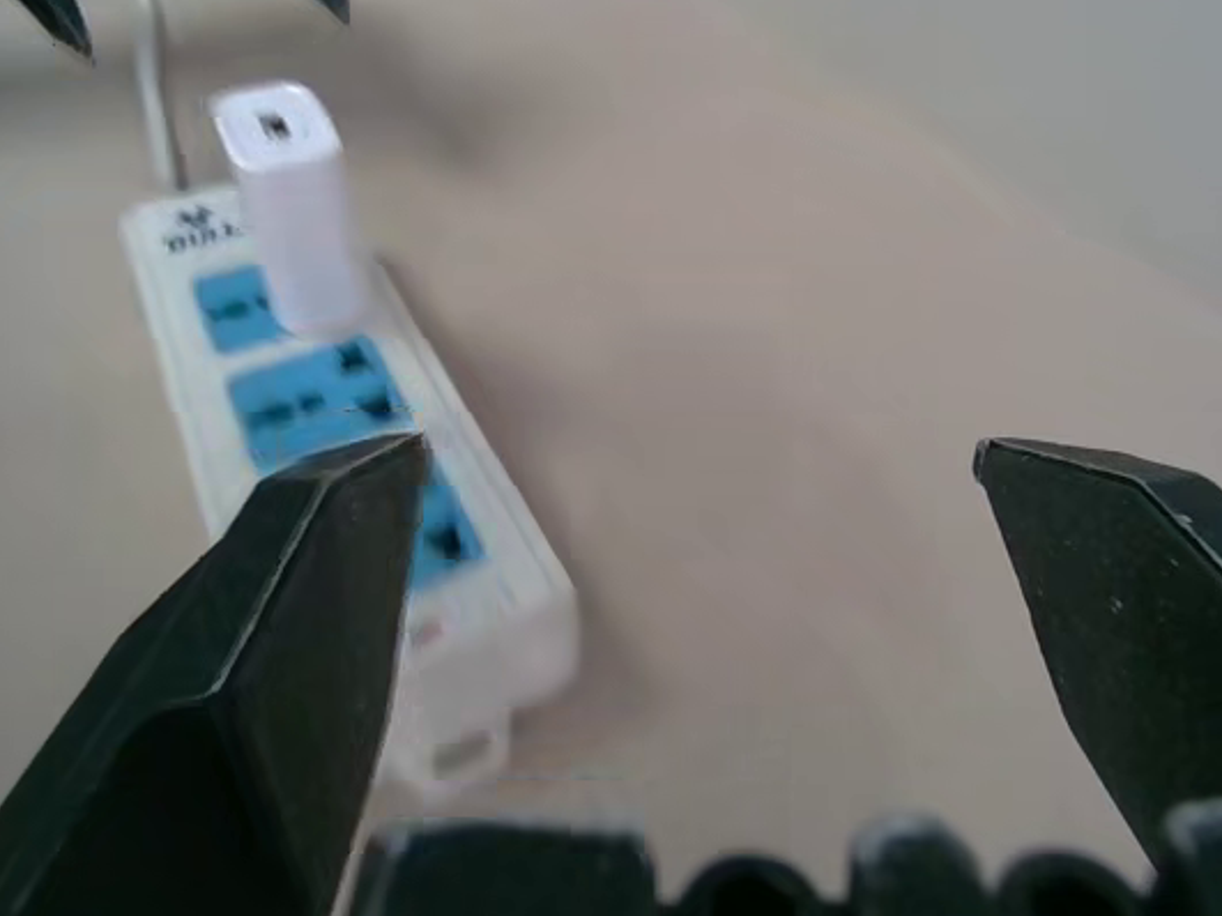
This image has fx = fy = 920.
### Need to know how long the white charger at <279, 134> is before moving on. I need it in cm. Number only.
6

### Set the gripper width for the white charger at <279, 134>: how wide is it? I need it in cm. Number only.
2

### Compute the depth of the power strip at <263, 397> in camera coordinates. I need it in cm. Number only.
21

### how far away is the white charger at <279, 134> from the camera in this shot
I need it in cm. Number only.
20

